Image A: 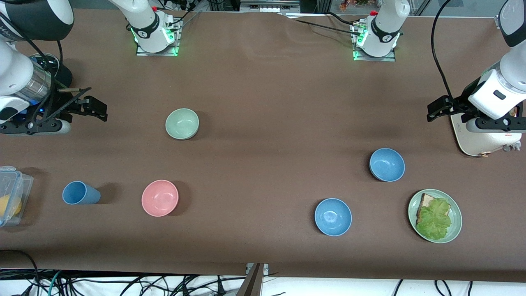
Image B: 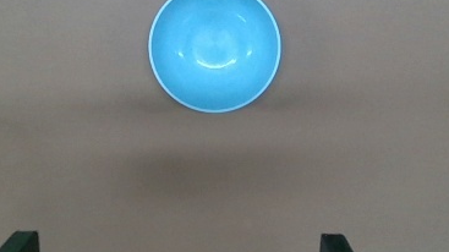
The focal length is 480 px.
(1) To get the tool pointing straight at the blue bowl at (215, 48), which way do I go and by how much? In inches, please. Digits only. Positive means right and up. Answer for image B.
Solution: 0.6, 1.9
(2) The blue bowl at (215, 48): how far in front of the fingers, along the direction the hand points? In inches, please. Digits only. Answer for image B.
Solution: 14.8
